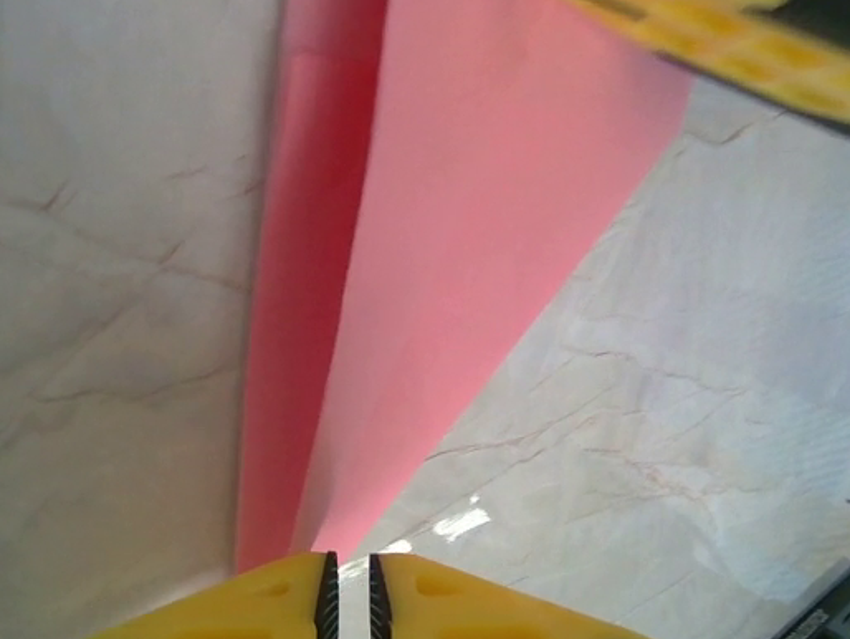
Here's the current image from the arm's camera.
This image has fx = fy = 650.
<question>Is the pink paper sheet seen at (458, 154) within 2.7 centimetres of the gripper's line of approach? Yes or no?</question>
<answer>no</answer>
<question>What's the approach-axis offset to the pink paper sheet seen at (458, 154) from the fingertips? Roughly is fine. Don't use digits.</question>
<answer>three centimetres</answer>
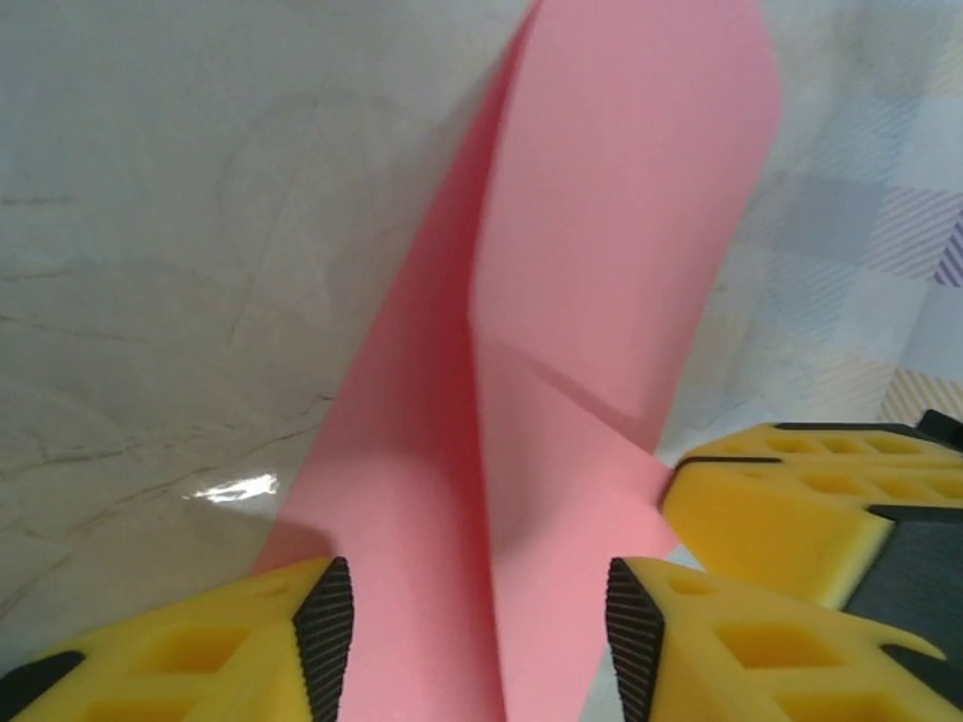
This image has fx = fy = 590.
<question>What's the approach-axis offset to the pink paper sheet seen at (479, 473) from the fingertips? Roughly is fine. Don't use digits.</question>
<answer>two centimetres</answer>
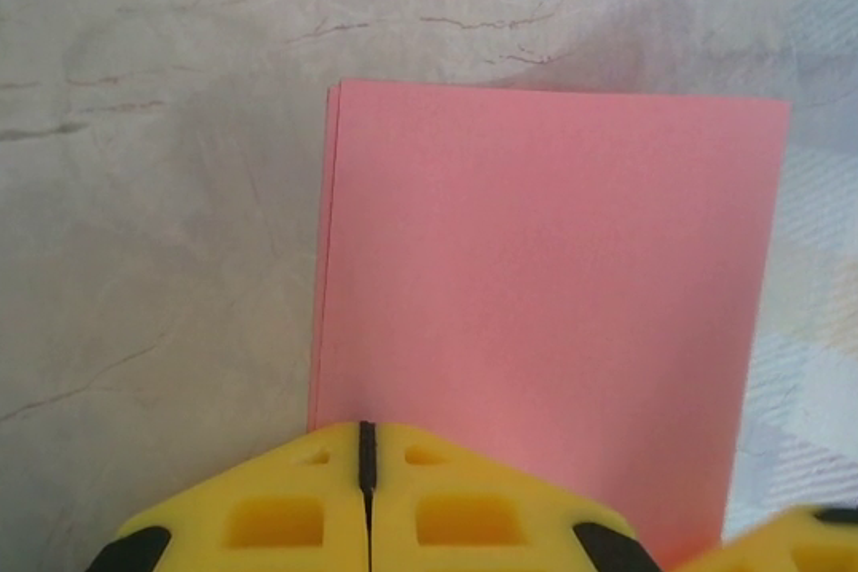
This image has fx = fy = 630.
<question>What's the approach-axis offset to the pink paper sheet seen at (543, 258) from the fingertips? Roughly is fine. Don't use digits.</question>
<answer>two centimetres</answer>
